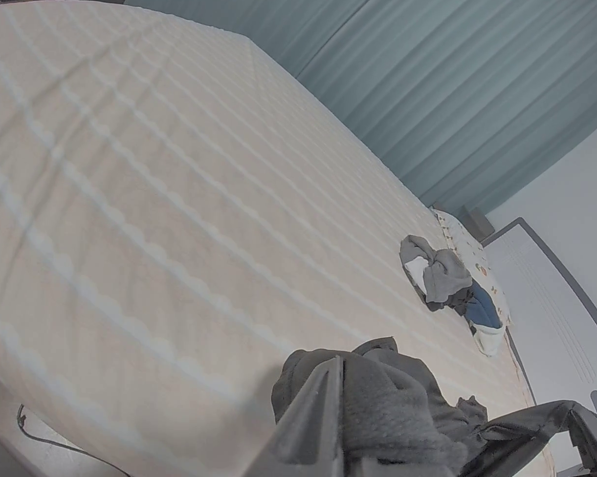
Q1. Depth comparison between pixel [450, 396] and pixel [527, 98]: which is farther?
A1. pixel [527, 98]

Q2. Depth comparison between pixel [534, 288] and pixel [428, 274]: which is farther?
A2. pixel [534, 288]

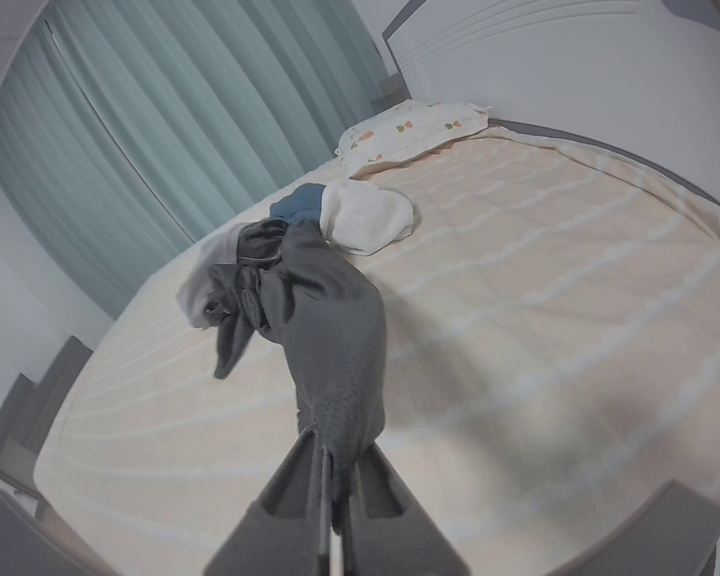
Q3. Depth comparison between pixel [528, 227] and pixel [392, 179]: which is farther?
A3. pixel [392, 179]

Q4. Depth comparison between pixel [396, 232] and pixel [202, 112]: which is farther?
A4. pixel [202, 112]

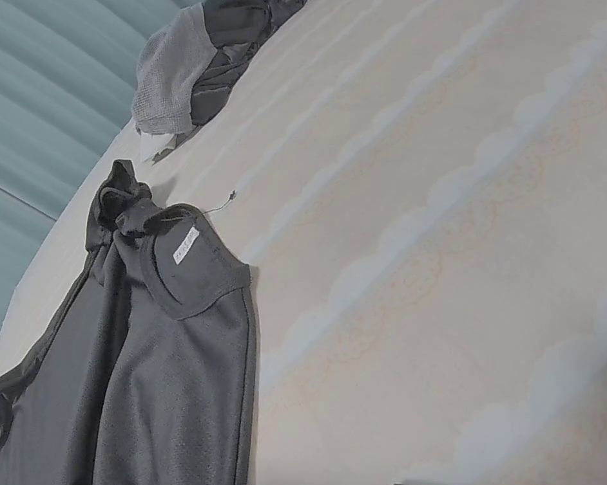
Q5. Depth comparison between pixel [140, 365] and pixel [165, 145]: which is farther?
A5. pixel [165, 145]

Q6. Depth comparison between pixel [296, 479] and pixel [181, 330]: which is farther?
A6. pixel [181, 330]

